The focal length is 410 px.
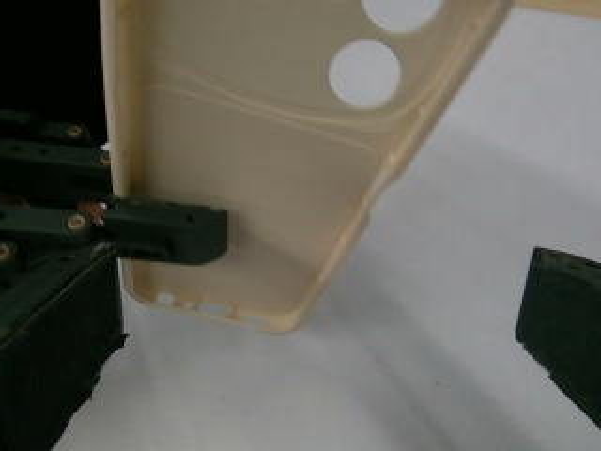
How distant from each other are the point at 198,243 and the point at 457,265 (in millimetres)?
136

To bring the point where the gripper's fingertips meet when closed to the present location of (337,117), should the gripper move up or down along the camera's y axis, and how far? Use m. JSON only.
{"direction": "up", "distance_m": 0.038}

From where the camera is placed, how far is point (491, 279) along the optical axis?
197 mm

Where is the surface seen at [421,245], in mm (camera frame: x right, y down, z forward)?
(64, 11, 222)

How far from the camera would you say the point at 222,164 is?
0.416 ft

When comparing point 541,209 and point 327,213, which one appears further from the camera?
point 541,209

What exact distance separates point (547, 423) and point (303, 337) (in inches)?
4.29

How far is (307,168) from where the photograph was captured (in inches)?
4.93

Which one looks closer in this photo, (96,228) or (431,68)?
(431,68)

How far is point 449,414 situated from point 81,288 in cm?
15.6

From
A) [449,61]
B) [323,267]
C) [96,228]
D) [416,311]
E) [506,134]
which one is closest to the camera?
[449,61]

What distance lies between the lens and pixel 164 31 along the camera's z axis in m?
0.101

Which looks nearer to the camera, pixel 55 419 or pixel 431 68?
pixel 55 419

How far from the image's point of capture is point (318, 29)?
9.9cm

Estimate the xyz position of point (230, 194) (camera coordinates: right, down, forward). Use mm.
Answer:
(-24, -10, 134)

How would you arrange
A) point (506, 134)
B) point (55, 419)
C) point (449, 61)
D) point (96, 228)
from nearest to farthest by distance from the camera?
1. point (55, 419)
2. point (449, 61)
3. point (96, 228)
4. point (506, 134)

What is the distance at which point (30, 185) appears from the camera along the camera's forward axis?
14.8cm

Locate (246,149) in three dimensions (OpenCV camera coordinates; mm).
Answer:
(-16, -23, 122)

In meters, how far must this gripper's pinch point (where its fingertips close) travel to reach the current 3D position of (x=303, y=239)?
0.033

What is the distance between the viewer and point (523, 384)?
16.7 centimetres

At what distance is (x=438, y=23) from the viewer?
96 millimetres

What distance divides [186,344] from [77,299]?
0.183m

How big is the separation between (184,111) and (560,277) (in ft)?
0.326

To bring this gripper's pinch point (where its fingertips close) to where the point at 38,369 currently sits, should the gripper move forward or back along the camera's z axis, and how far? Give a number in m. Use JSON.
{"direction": "back", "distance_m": 0.053}

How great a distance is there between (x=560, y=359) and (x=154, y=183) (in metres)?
0.119

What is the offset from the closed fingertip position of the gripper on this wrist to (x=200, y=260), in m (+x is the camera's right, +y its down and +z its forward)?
(-0.036, 0.003, 0.022)

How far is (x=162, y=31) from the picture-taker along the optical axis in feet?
0.333
